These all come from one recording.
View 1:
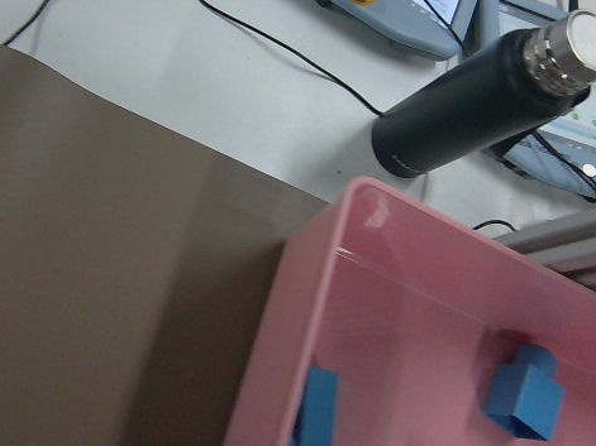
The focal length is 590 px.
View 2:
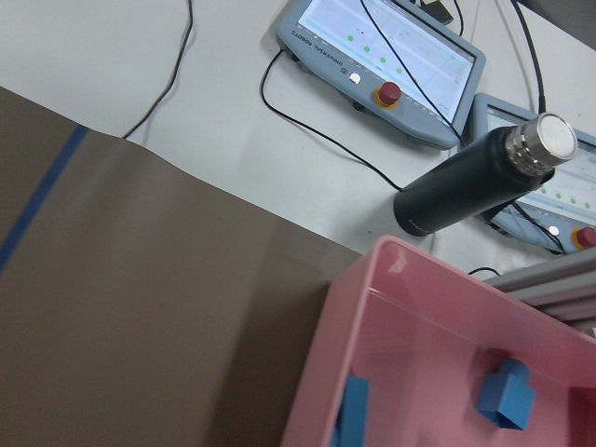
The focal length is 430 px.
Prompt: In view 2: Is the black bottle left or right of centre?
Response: right

